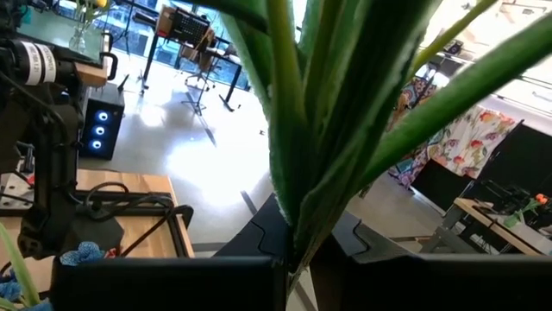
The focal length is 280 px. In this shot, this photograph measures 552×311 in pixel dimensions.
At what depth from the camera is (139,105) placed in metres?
3.39

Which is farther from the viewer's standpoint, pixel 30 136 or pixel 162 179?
pixel 162 179

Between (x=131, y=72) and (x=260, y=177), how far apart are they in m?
2.30

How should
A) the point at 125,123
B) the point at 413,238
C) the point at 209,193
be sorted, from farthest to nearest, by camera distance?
1. the point at 413,238
2. the point at 125,123
3. the point at 209,193

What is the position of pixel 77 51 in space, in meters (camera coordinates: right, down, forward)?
(-1.042, -0.539, 1.474)

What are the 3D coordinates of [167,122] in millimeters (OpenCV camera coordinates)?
(-1268, -370, 3354)

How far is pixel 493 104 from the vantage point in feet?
13.96

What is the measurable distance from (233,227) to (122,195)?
5.040 ft

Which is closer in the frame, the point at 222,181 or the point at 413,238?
the point at 222,181

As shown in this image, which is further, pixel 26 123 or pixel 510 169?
pixel 510 169

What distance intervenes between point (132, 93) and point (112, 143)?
170.3 centimetres

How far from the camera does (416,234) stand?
3461 mm

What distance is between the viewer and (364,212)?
134.38 inches

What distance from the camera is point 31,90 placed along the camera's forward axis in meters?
0.37

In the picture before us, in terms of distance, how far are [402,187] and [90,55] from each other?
4786 millimetres

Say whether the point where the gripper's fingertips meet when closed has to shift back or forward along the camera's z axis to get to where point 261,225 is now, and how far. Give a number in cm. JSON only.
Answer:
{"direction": "back", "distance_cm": 3.7}

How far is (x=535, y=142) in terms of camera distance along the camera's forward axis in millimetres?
3147

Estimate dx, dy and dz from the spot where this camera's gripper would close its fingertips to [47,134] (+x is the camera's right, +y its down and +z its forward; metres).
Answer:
(-0.308, -0.043, 0.255)

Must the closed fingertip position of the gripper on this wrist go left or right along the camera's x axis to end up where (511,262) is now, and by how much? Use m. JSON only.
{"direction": "right", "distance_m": 0.019}

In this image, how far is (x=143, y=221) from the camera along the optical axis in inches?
27.67

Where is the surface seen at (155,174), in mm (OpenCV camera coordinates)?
(-999, 175, 2370)

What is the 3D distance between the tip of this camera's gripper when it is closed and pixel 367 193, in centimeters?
414.9

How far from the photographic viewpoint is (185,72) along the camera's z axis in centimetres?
439.9

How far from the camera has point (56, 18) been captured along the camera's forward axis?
5.950 ft

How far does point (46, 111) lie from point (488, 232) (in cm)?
288.1

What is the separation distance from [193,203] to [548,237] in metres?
2.82

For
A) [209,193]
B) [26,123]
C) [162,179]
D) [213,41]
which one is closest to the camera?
[26,123]
